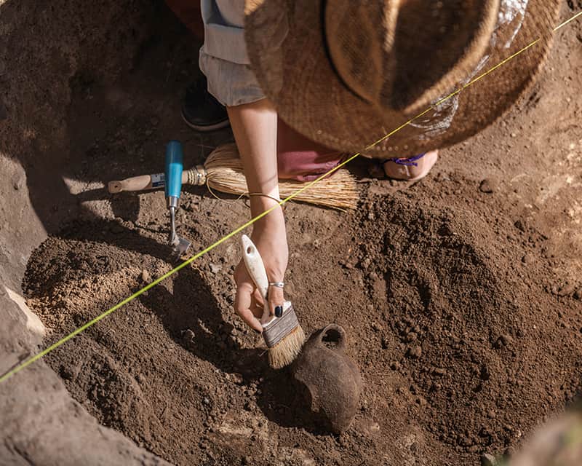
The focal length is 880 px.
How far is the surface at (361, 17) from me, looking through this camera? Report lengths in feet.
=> 3.2 feet.
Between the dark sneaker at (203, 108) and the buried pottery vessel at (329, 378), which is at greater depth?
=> The dark sneaker.
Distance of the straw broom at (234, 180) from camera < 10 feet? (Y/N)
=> Y.
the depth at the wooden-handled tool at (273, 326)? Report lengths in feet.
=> 4.0 feet.
